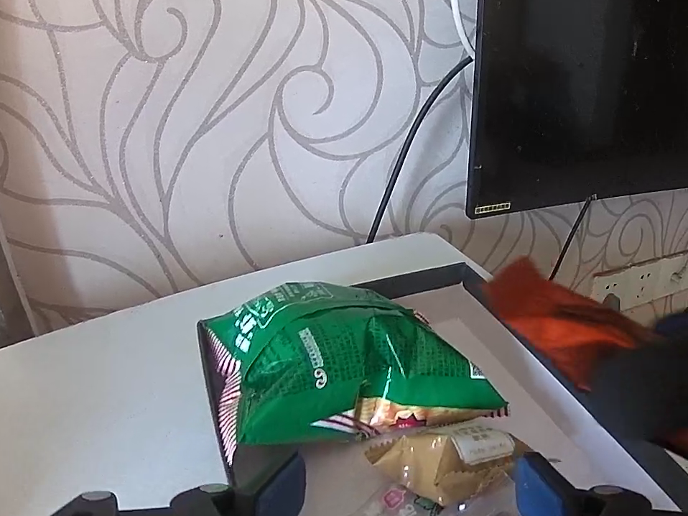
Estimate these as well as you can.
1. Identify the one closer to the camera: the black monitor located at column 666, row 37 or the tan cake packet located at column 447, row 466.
The tan cake packet
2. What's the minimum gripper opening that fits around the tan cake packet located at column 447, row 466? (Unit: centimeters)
3.2 centimeters
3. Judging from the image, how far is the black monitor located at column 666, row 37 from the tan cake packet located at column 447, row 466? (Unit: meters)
0.556 meters
